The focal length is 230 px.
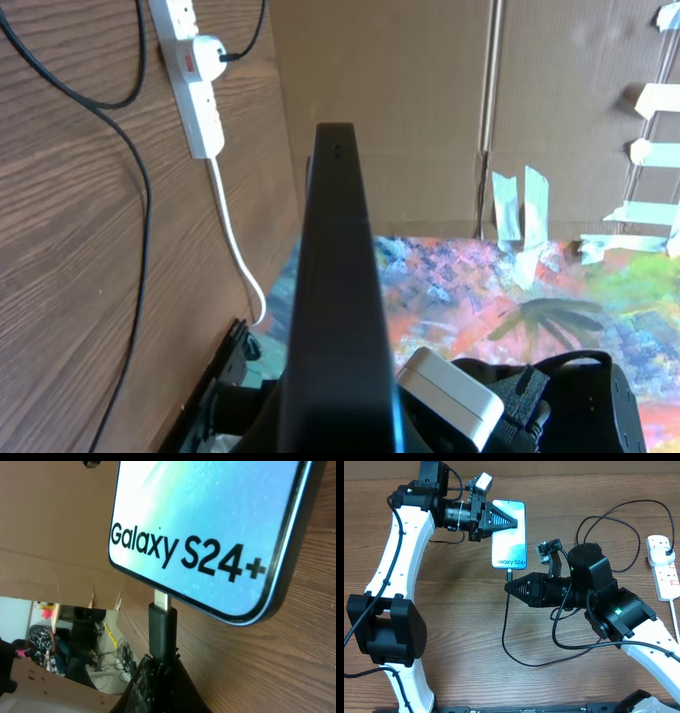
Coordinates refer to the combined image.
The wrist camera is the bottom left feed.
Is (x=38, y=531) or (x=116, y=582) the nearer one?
(x=38, y=531)

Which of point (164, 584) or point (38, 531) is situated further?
point (38, 531)

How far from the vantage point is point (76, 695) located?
0.933 feet

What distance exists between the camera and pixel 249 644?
1.215 ft

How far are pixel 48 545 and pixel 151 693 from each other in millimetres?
781

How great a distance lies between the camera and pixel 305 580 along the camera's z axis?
1.017 ft

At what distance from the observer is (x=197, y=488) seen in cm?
6.0

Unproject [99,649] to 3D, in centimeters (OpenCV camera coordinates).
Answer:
(-96.6, 88.7, 321.5)

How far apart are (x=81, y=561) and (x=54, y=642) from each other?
2.499m

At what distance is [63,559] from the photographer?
75.5 centimetres

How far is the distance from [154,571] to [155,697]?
0.121 feet

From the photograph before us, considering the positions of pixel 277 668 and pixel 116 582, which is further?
pixel 116 582

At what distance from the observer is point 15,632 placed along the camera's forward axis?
2991mm

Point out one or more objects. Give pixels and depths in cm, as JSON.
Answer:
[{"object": "charger", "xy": [163, 632], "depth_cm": 8.2}]

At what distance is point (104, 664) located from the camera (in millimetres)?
2945

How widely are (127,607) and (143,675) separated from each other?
76.6cm

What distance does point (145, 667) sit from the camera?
0.080 meters

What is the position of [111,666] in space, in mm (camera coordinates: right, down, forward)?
(-680, 961, 2743)
